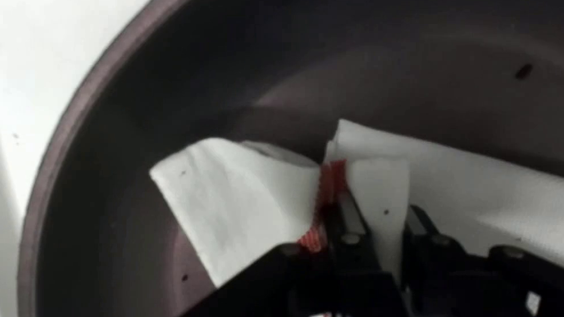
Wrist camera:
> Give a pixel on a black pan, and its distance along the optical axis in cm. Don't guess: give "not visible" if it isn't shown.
[497, 100], 17.6cm
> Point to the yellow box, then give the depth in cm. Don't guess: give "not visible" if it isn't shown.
not visible
